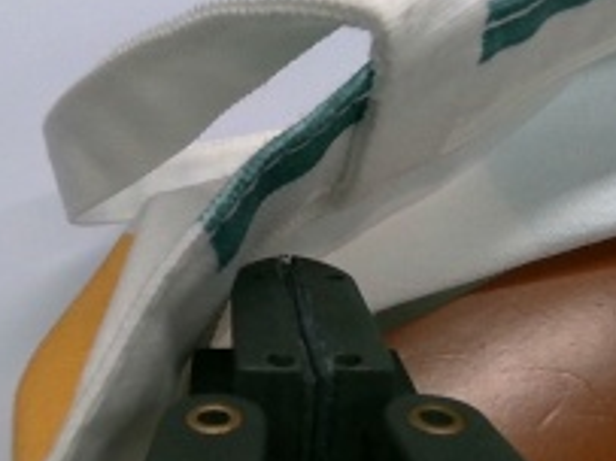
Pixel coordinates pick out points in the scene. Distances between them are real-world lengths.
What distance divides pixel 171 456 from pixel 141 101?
0.11 m

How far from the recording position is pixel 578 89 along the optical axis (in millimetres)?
182

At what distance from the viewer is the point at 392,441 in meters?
0.07

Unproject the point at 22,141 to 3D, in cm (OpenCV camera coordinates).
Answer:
(-11.5, -3.6, 25.5)

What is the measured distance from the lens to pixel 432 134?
0.13m

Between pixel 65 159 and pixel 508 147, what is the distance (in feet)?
0.37

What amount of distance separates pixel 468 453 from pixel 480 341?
0.08 metres

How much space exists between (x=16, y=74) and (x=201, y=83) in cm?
17.7

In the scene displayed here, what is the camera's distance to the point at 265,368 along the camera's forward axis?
0.260ft

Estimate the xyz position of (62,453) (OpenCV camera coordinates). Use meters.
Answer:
(-0.032, 0.029, 0.081)

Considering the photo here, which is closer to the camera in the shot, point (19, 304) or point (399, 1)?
point (399, 1)

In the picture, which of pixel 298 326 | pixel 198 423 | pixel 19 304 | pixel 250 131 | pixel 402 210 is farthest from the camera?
pixel 250 131

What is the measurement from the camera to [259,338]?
0.09 meters

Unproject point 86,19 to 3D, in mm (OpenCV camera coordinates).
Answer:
(-105, -100, 307)

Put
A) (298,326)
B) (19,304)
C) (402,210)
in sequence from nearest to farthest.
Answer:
1. (298,326)
2. (402,210)
3. (19,304)

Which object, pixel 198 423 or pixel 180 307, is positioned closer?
pixel 198 423

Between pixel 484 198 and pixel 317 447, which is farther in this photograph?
pixel 484 198

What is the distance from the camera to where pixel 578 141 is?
17.9cm

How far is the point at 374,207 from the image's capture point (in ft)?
0.48

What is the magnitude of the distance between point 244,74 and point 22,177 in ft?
0.47

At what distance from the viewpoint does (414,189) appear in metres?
0.15

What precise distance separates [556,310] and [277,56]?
0.267ft

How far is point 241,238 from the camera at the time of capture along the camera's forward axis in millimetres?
105
